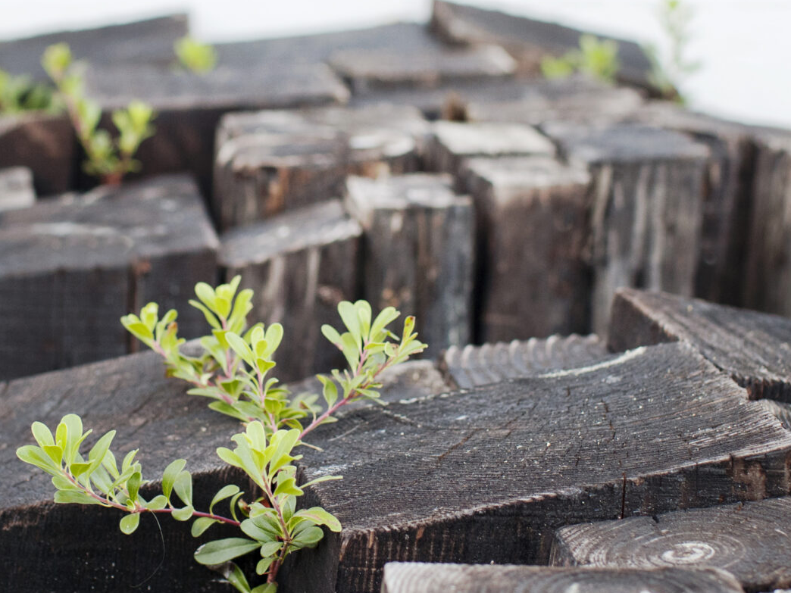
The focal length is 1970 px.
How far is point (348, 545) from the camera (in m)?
0.727
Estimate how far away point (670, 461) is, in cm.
75.4
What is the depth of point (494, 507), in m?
0.736
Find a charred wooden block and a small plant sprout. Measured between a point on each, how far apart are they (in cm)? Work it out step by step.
Charred wooden block: at (527, 471), depth ≈ 76.0 cm
Small plant sprout: at (248, 448), depth ≈ 74.8 cm
Gap in the image plane ≈ 10.8 cm
Depth gap = 76.0 − 74.8 = 1.2 cm
Total distance = √(gap in the image plane² + depth gap²) = √(10.8² + 1.2²) = 10.9 cm
